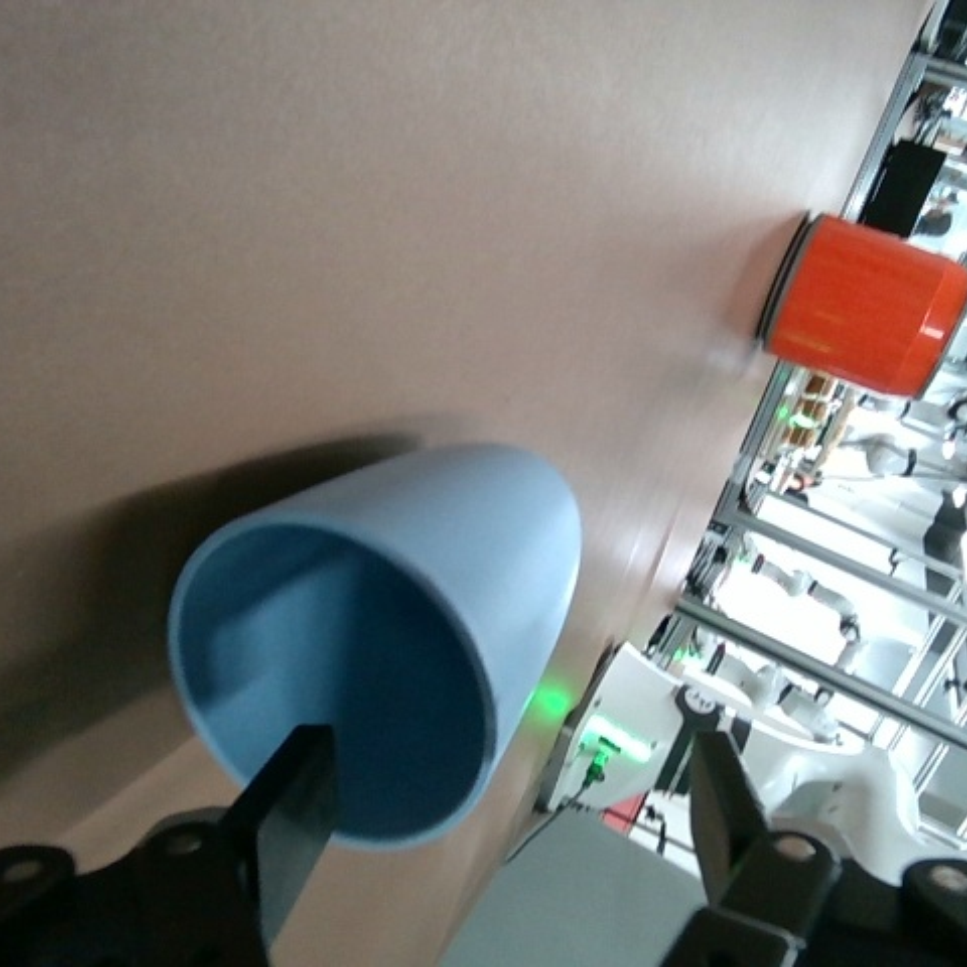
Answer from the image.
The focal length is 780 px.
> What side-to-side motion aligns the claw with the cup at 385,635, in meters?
0.039 m left
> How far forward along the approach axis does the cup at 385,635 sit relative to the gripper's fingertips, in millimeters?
Approximately 56 mm
